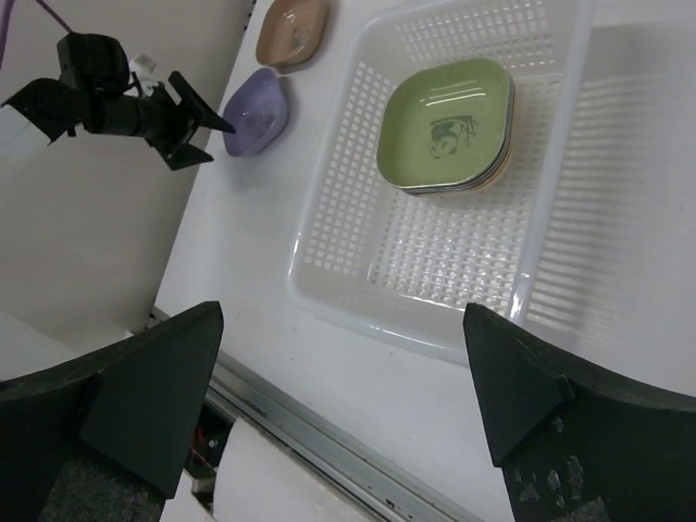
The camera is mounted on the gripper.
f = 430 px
The bin at pixel (359, 277) appears at a camera distance of 53 cm.
The segment joining the point at (625, 313) and the bin at pixel (359, 277) has a length of 28 cm.
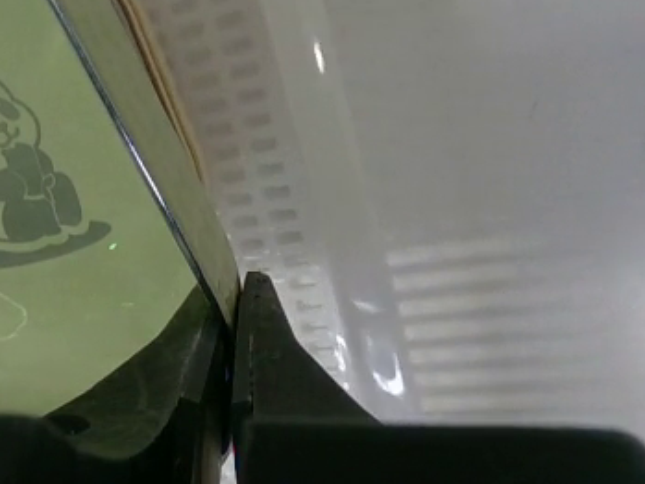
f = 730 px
The plastic bin at pixel (267, 39) appears at a camera distance of 26 cm.
The segment joining the plastic bin at pixel (267, 39) and the point at (601, 361) has a length of 17 cm.
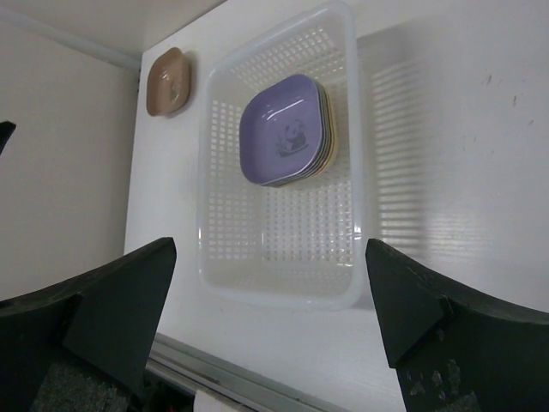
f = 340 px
The bin at pixel (283, 293) appears at a camera distance of 40 cm.
The segment joining the point at (214, 170) and the bin at pixel (283, 293) has a length of 22 cm.
